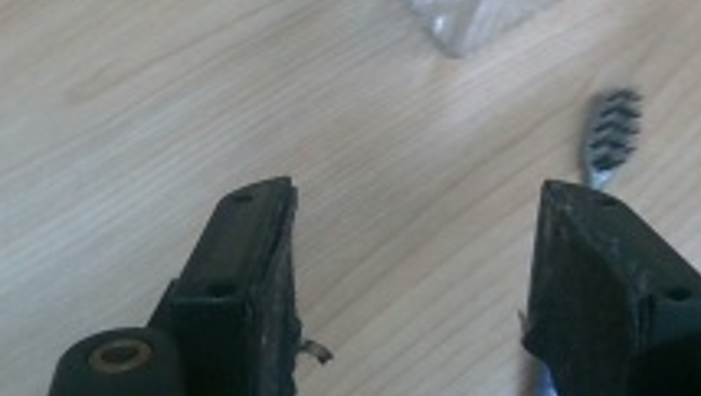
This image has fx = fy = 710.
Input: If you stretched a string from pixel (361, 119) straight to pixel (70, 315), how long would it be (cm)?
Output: 11.2 cm.
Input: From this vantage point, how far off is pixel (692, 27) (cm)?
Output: 25.1 cm.
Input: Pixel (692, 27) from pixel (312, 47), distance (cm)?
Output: 13.4 cm.
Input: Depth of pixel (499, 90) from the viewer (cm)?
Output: 24.2 cm.
